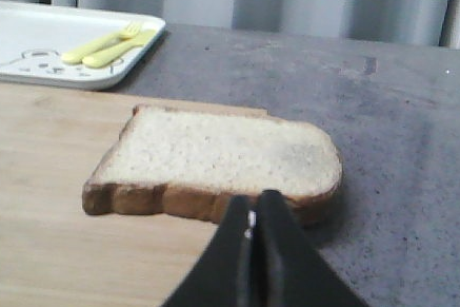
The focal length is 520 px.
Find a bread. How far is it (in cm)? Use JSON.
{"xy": [177, 162], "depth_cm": 29.8}
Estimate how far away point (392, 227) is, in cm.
31.2
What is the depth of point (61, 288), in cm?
22.1
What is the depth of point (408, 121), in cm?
47.1
